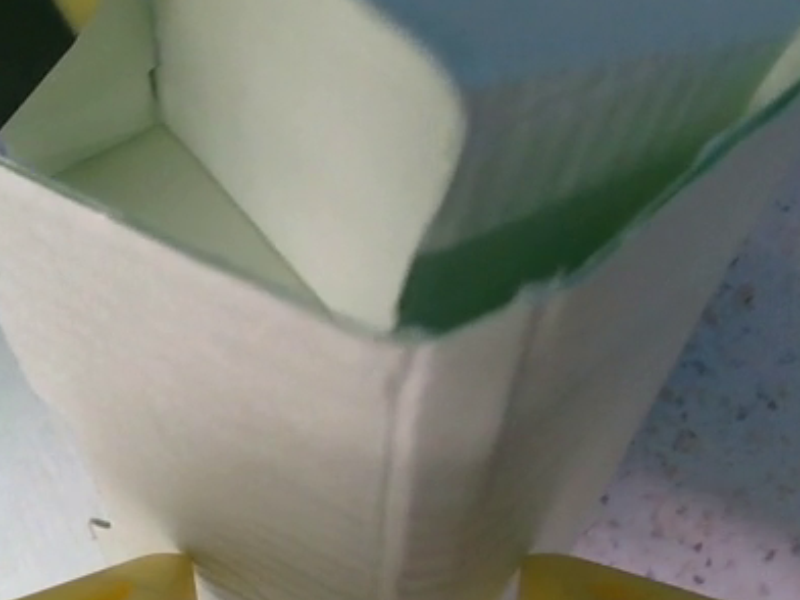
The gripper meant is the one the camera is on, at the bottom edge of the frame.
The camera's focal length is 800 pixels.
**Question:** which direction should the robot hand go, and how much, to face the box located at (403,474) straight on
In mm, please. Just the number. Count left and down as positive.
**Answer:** [-4, -29]

